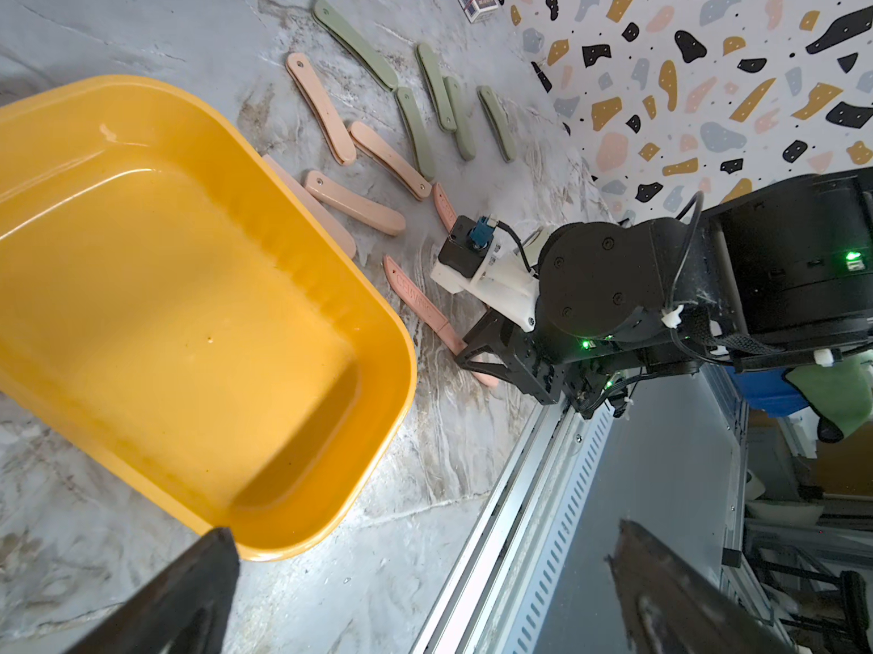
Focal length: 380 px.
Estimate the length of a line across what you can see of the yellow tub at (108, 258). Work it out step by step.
Real size ≈ 16.5 cm
Opposite edges: (50, 425), (253, 150)
Apparent size = √((253 - 50)² + (425 - 150)²) = 342 px
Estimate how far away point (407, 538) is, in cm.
31.6
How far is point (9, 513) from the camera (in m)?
0.19
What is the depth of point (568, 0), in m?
0.58
